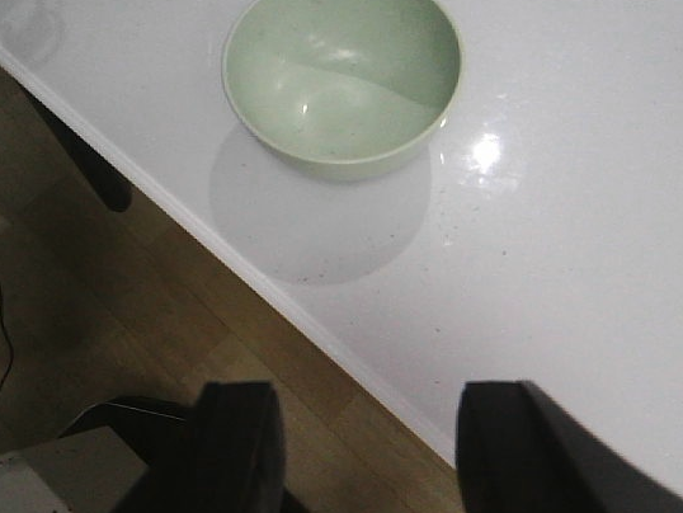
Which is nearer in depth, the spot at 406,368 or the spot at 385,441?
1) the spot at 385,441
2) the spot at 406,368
2)
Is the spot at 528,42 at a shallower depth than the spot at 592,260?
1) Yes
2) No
2)
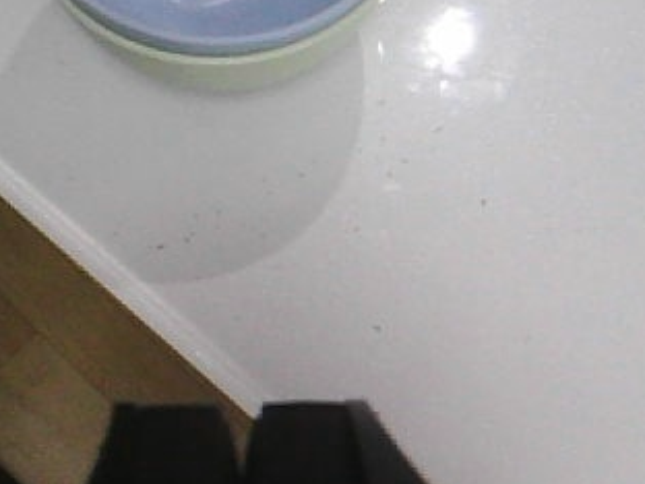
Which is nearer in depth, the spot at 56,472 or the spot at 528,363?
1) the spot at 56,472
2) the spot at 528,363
2)
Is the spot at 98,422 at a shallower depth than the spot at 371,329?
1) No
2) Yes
1)
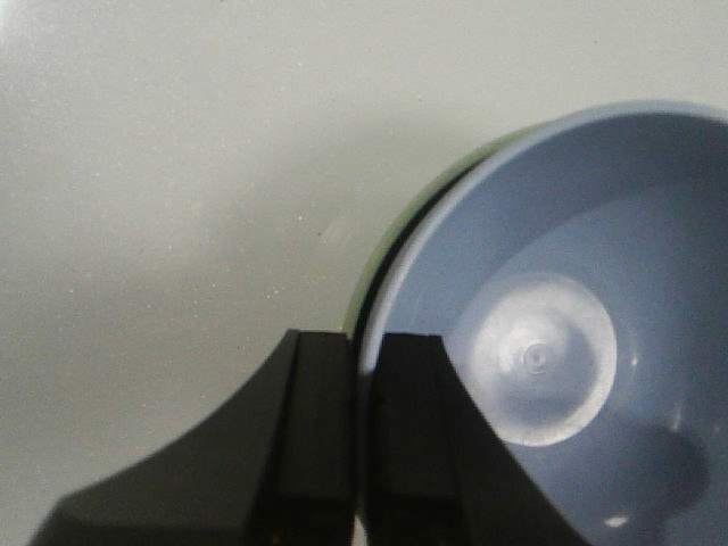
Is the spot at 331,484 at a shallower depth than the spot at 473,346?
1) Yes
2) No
1)
